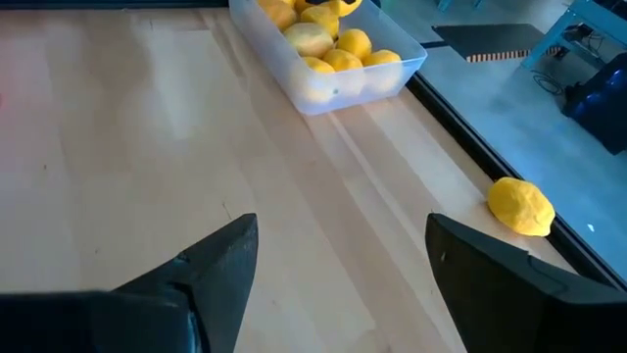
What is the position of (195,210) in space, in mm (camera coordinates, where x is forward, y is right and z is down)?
(281, -103, 31)

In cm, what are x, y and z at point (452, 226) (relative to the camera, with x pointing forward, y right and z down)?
(9.3, 4.1, 1.5)

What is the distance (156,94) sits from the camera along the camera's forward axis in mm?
352

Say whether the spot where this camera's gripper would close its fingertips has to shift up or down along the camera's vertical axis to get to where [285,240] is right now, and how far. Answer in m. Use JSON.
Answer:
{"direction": "down", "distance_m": 0.039}

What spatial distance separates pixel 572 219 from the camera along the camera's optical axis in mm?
1690

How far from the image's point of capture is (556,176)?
6.213 ft

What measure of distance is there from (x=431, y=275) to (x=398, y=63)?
0.821 ft

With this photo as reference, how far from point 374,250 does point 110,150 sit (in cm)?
26.4

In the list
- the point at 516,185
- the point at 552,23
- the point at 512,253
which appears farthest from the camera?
the point at 552,23

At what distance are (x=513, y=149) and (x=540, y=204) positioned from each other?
6.286 feet

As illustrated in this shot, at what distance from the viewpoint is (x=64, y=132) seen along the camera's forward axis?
0.296 metres

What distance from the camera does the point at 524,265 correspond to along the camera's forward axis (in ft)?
0.223

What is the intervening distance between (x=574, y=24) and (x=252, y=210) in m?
3.543

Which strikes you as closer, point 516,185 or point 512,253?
point 512,253

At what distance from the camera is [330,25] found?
17.49 inches

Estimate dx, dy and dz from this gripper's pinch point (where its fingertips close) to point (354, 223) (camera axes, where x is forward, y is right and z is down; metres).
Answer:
(0.202, 0.030, 0.028)

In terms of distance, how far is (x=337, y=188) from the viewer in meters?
0.332

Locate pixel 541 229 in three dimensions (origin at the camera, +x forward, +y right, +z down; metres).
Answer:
(0.328, 0.237, 0.057)

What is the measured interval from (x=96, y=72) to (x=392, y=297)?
1.270 ft

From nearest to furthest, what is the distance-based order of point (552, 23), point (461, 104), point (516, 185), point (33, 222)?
point (33, 222)
point (516, 185)
point (461, 104)
point (552, 23)

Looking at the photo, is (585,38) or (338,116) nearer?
(338,116)

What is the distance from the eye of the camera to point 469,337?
8.4cm

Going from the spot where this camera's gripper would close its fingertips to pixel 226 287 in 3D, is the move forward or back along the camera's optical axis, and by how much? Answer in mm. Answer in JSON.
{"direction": "back", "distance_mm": 32}

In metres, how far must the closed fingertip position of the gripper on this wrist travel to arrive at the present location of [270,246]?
0.180

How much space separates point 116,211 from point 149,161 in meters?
0.057

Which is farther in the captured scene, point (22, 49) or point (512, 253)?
point (22, 49)

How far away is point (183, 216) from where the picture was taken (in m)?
0.274
